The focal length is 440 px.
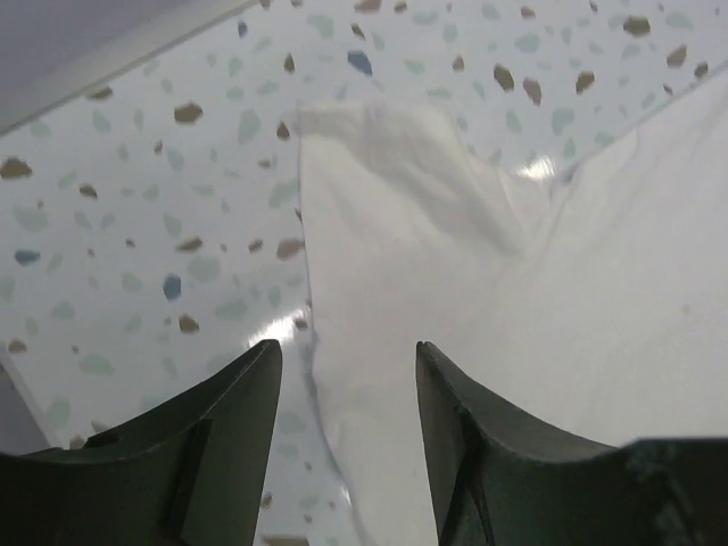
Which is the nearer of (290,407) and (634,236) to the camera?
(290,407)

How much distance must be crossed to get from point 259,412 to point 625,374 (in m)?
0.282

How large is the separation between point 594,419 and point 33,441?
367 mm

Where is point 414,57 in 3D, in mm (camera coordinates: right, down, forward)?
(31, -156, 313)

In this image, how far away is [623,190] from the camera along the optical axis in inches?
12.49

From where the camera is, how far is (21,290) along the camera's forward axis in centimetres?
28.1

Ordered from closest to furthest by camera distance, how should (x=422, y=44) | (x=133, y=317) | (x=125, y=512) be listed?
1. (x=125, y=512)
2. (x=133, y=317)
3. (x=422, y=44)

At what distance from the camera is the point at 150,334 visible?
0.285 meters

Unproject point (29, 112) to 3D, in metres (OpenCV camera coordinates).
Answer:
(-0.227, -0.109, 0.291)

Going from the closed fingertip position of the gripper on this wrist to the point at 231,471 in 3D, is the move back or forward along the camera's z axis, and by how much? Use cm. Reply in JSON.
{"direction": "back", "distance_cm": 5.5}

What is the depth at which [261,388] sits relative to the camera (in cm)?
11.9

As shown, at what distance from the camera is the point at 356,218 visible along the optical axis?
11.84 inches

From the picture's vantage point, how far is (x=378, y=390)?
29.3 cm

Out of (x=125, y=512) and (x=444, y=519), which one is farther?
(x=444, y=519)

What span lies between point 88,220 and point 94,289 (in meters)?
0.046

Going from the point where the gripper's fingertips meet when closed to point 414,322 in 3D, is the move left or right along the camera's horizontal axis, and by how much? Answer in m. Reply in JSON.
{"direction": "right", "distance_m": 0.037}

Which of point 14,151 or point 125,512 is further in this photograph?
point 14,151

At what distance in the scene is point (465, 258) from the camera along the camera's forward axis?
11.99 inches

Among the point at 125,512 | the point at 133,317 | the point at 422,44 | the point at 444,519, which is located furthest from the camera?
the point at 422,44

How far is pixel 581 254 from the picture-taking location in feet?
1.021

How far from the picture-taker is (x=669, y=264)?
316mm

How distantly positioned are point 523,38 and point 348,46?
0.128 metres

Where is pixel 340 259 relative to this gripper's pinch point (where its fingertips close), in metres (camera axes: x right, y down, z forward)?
(-0.012, -0.036, 0.150)

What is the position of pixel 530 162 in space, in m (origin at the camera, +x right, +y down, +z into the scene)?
(0.113, -0.081, 0.314)

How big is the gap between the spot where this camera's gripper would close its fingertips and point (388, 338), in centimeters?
15.0

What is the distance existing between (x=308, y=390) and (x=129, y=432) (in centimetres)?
22.0

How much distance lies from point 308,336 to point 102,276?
13.9 centimetres
